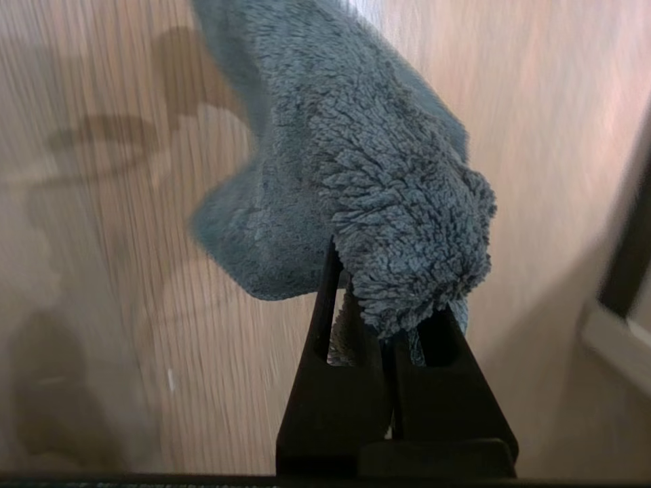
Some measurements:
Distance, the point at [251, 335] to the point at [576, 215], in centimeters? -> 41.3 cm
What is the depth value of the point at [182, 211], in centimeters? -> 37.7 cm
Depth reading at the point at [209, 314], in centimeters? -> 43.3 cm
Which is closer to where the photo was taken from, the point at [210, 146] or the point at [251, 335]? -> The point at [210, 146]
Work out how far the point at [576, 215] is from the camera's viewpoint. Use centimeters. -> 52.2 cm
Would you say the point at [559, 278] sits under 100 cm away from the camera? Return a boolean. -> True
Checking: how far is the point at [606, 26] from my camera right now, in centimeters? -> 41.6 cm
